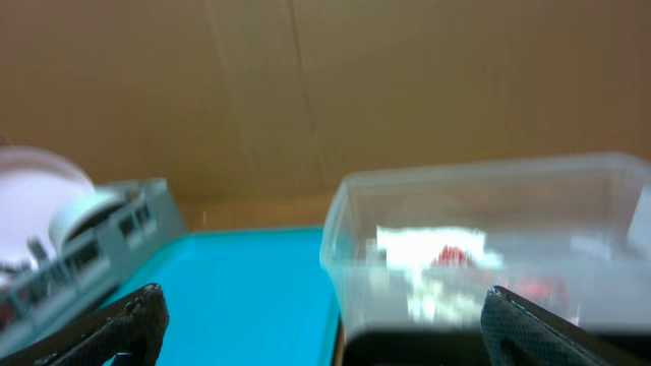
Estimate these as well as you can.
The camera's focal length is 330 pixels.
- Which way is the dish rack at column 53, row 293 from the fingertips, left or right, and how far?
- Left 30.6 centimeters.
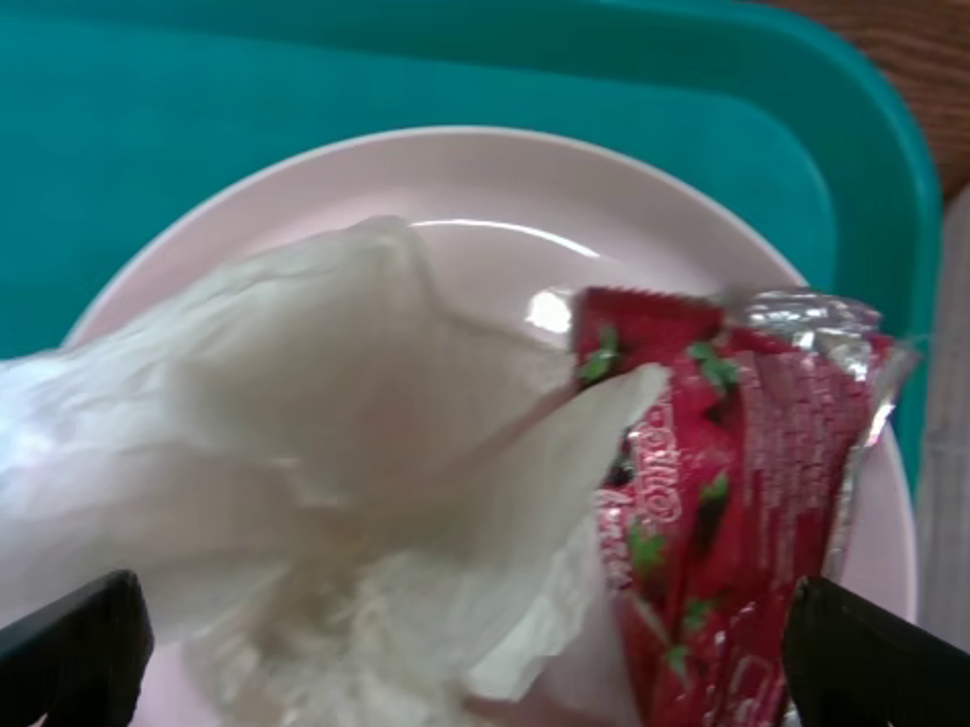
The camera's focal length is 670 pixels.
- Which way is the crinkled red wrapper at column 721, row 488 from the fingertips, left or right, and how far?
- Right 4.9 centimeters.
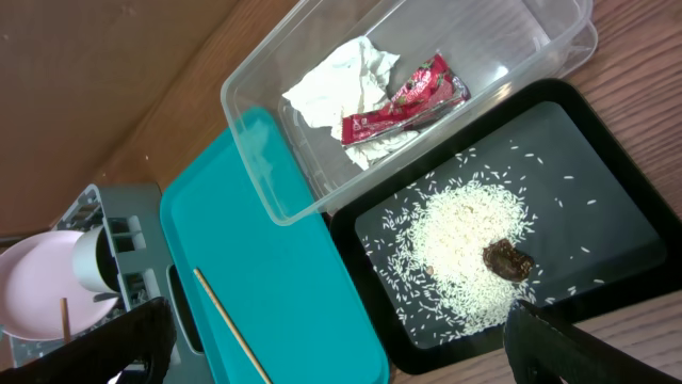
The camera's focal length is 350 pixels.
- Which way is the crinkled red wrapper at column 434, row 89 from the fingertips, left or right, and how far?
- Right 9.6 centimeters.
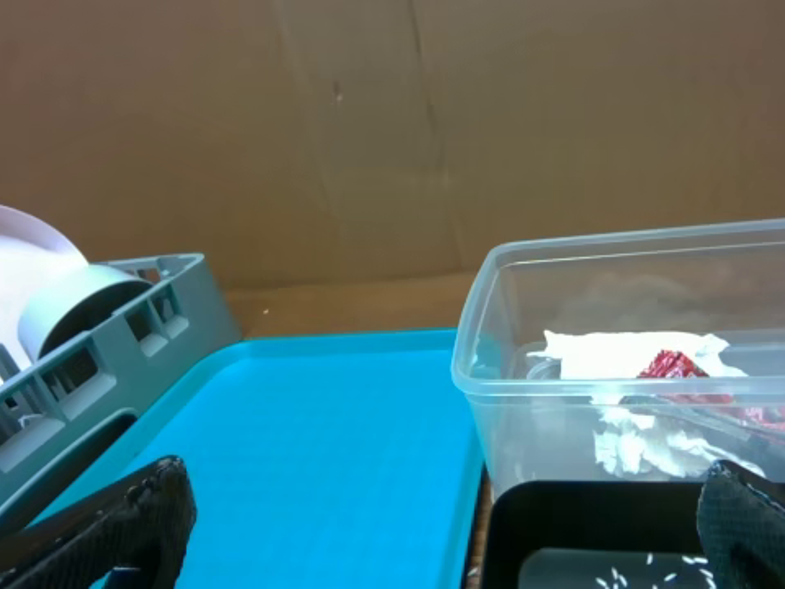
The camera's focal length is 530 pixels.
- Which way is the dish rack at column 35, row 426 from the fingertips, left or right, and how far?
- Left 29.6 centimeters.
